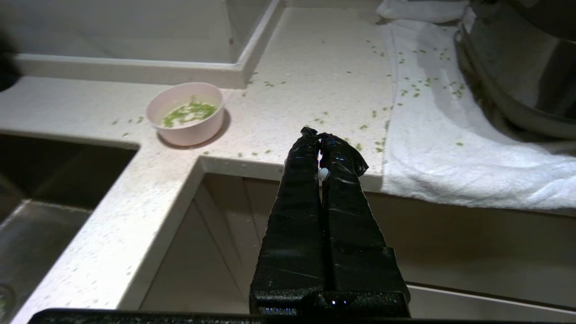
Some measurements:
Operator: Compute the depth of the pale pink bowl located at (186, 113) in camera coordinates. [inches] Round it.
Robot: About 19 in.
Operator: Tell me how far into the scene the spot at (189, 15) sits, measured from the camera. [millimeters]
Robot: The depth is 483 mm.
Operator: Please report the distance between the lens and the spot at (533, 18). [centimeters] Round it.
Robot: 35 cm.
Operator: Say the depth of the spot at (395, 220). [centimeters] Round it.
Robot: Approximately 48 cm.
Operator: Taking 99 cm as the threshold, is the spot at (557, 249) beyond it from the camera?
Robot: no
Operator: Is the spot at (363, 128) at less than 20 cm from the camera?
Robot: no
